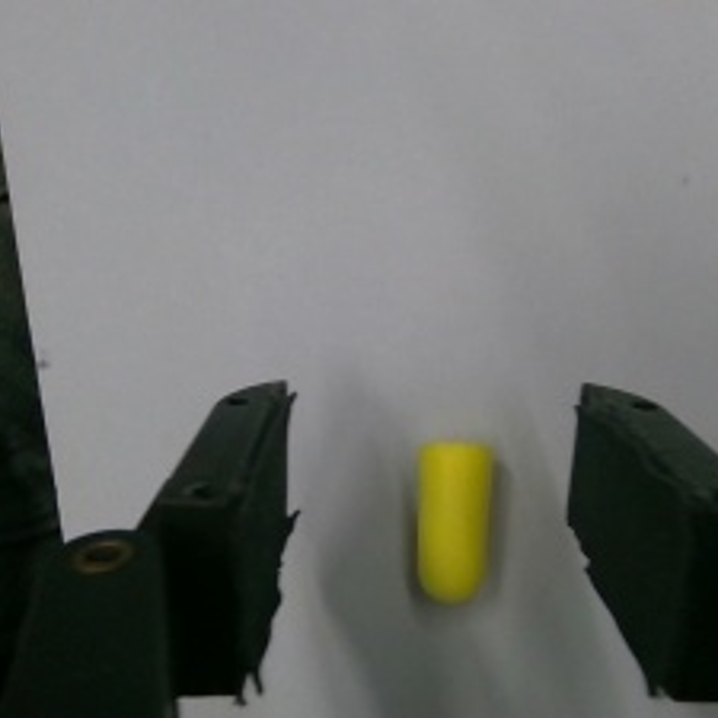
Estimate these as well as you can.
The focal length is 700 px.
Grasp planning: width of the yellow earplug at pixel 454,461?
11 mm
